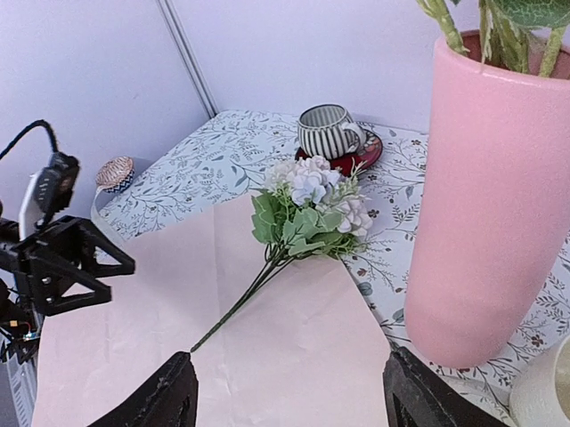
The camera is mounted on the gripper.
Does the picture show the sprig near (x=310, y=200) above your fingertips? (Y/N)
Y.
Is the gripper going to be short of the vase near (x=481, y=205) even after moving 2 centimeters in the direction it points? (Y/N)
Y
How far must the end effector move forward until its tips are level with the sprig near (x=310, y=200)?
243 millimeters forward.
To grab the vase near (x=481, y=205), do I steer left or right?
Right, no doubt.
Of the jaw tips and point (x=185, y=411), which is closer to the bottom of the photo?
Point (x=185, y=411) is nearer the bottom of the photo than the jaw tips.
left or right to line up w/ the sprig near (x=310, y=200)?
Easy: right.
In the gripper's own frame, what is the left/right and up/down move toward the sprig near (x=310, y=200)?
You'd move 26 millimeters right and 42 millimeters down.
